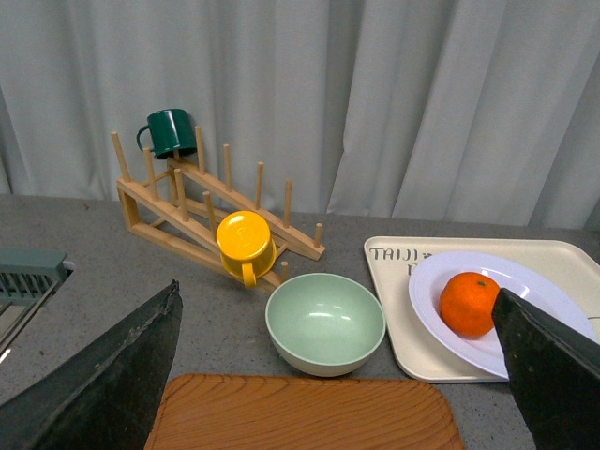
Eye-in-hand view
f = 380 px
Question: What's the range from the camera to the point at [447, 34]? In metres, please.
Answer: 0.532 m.

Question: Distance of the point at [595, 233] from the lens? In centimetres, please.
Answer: 72.2 cm.

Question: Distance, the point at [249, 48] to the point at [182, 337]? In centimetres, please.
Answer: 42.9 cm.

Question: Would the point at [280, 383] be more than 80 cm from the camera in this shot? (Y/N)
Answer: N.

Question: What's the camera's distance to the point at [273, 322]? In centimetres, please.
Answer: 42.5 cm.

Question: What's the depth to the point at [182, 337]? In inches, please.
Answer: 17.8 in.

